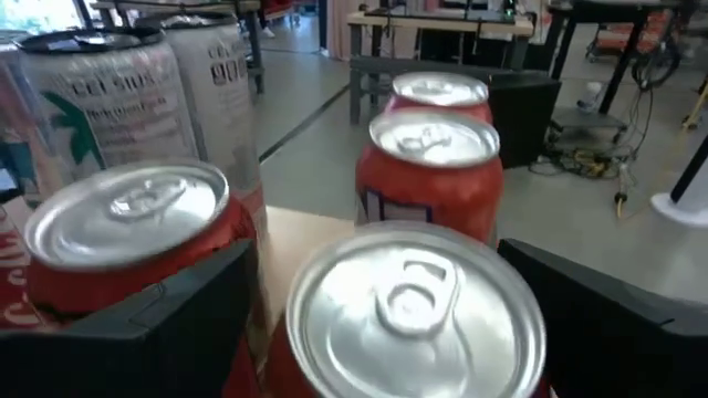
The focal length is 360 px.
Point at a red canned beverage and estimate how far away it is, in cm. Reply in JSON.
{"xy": [428, 166], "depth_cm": 13.4}
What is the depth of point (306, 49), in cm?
492.9
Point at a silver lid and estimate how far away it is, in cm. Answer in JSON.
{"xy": [414, 318], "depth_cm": 7.2}
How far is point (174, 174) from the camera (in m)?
0.120
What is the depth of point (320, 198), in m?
2.084
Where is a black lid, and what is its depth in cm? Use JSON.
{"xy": [80, 40], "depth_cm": 14.5}
